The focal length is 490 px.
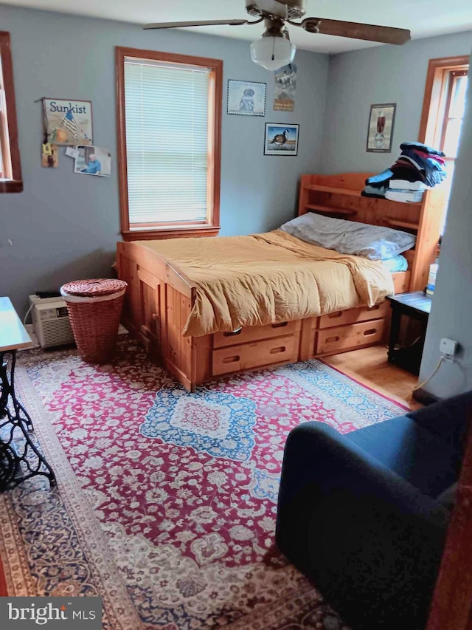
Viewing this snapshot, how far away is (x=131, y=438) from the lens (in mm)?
2623

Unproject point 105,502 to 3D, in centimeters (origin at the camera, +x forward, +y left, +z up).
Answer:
(216, 58, -82)

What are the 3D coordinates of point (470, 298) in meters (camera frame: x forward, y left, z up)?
(2.74, -1.31, 0.09)

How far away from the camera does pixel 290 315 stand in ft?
10.8

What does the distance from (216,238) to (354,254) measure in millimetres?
1202

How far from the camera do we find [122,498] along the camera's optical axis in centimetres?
219

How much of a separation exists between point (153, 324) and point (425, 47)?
2990 mm

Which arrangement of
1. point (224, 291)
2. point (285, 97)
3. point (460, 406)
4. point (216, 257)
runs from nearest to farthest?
point (460, 406)
point (224, 291)
point (216, 257)
point (285, 97)

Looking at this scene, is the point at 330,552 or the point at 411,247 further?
the point at 411,247

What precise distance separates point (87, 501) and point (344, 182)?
3.59 meters

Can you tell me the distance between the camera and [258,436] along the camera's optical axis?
2.69m

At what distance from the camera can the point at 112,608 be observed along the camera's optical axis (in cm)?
167

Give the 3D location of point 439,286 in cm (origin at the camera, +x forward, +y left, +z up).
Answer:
(292, -121, 17)

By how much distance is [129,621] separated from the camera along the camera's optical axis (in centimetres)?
163

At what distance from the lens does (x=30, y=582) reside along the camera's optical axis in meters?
1.75

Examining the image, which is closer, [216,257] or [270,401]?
[270,401]

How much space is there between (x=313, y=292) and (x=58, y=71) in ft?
8.15

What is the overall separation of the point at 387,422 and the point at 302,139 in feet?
11.4

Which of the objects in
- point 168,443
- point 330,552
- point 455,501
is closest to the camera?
point 455,501

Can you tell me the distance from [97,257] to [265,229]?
1.70 meters

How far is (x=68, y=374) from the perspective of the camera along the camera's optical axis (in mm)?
3322

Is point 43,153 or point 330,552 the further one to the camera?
point 43,153

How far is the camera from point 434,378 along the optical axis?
301 centimetres
